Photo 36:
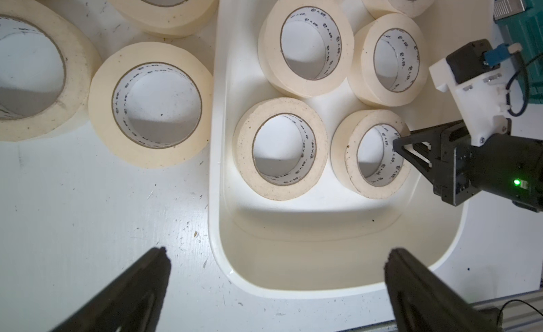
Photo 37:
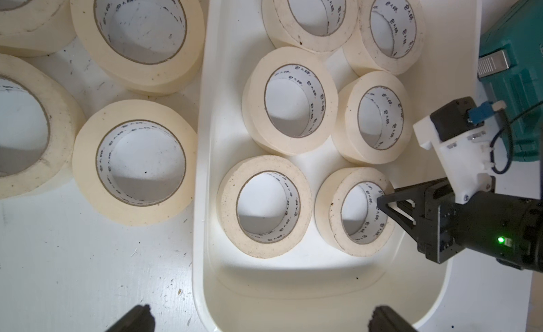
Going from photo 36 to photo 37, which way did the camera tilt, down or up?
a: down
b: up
b: up
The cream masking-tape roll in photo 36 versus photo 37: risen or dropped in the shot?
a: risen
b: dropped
a: risen
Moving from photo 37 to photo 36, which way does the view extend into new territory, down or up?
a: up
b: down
b: down
